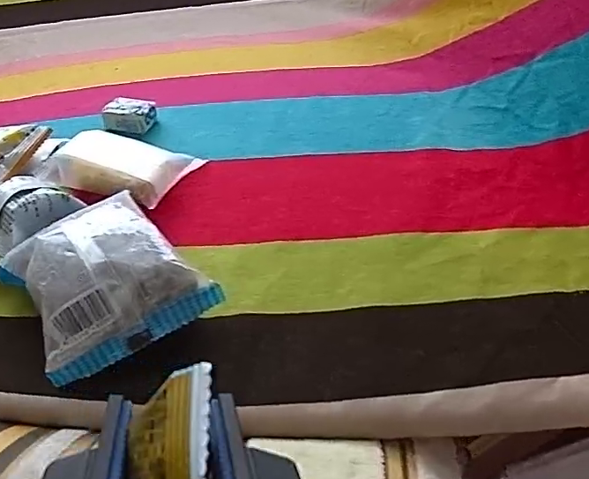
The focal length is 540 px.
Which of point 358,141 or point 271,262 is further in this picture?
point 358,141

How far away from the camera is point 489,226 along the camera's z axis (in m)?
0.275

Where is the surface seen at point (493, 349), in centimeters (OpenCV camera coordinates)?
(8.8, 4.5, 22.3)

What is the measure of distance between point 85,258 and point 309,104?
0.650 feet

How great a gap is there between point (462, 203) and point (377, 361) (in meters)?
0.112

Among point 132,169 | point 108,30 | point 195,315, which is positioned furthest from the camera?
point 108,30

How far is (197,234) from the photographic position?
0.275m

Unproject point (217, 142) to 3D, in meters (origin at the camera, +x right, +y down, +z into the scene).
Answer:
(-0.046, -0.060, 0.331)

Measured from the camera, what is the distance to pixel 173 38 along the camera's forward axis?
17.52 inches

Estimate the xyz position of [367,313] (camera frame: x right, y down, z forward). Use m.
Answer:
(0.033, 0.032, 0.239)

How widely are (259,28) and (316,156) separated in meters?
0.189

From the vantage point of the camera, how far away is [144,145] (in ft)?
0.995

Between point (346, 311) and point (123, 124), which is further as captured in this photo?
point (123, 124)

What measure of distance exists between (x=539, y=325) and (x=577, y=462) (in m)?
0.075

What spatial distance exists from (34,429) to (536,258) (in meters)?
0.249

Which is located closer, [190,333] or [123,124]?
[190,333]

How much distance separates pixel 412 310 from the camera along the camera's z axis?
239 mm

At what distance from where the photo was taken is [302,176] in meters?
0.305

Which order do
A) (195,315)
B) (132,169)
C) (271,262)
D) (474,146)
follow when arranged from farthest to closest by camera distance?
(474,146) > (132,169) > (271,262) > (195,315)

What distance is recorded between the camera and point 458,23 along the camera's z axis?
0.382 m

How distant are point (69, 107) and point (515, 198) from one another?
31.2 cm

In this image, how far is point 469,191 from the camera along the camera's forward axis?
0.294 meters

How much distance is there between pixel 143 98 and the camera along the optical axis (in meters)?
0.373
